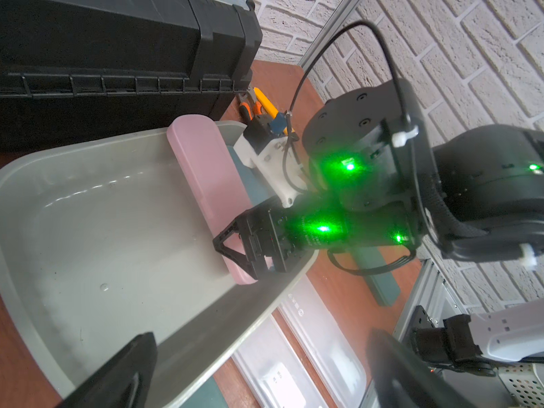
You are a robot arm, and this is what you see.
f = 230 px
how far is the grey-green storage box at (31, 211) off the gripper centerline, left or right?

Left by 0.235 meters.

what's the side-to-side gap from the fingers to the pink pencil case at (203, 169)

Left by 0.078 meters.

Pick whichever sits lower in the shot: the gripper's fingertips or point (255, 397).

Point (255, 397).

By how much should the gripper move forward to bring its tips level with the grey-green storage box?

About 0.143 meters.

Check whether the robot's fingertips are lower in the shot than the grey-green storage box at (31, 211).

Yes.

